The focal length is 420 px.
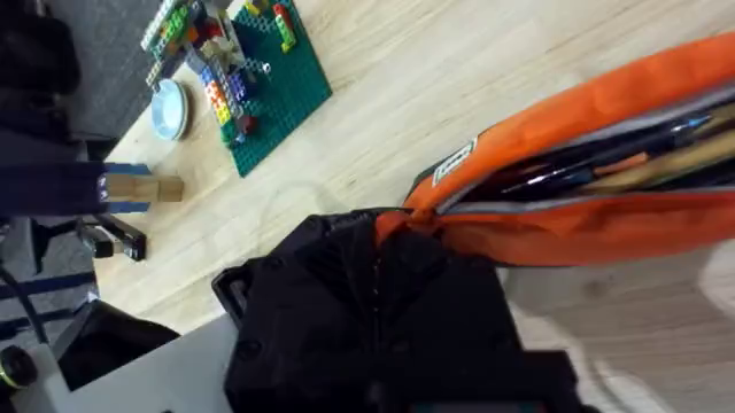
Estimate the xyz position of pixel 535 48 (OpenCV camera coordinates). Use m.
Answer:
(0.107, -0.100, 0.276)

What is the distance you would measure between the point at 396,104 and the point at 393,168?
0.171 ft

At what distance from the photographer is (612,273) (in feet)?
0.833

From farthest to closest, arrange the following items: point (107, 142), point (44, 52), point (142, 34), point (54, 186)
1. point (44, 52)
2. point (142, 34)
3. point (107, 142)
4. point (54, 186)

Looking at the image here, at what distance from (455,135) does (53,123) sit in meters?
3.846

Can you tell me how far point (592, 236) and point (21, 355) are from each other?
0.264 meters

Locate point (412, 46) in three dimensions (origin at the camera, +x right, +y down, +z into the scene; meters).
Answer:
(0.032, -0.123, 0.334)

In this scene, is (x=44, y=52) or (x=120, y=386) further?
(x=44, y=52)

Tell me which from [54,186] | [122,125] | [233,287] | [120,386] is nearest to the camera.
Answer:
[120,386]

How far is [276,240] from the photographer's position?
0.449m

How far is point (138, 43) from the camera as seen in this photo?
269.4 cm

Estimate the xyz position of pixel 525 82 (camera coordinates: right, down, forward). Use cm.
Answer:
(10.2, -8.0, 28.2)

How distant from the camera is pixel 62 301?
3.191m

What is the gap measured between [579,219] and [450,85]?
0.158 metres

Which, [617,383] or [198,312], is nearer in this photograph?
[617,383]

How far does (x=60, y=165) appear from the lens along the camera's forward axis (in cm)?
53.5

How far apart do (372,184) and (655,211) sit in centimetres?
21.7

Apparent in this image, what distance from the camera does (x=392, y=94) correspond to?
349mm

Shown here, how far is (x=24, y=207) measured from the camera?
1.661 feet

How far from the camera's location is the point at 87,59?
3222 millimetres

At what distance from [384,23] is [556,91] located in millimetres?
156

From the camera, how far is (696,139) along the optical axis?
19.4 centimetres
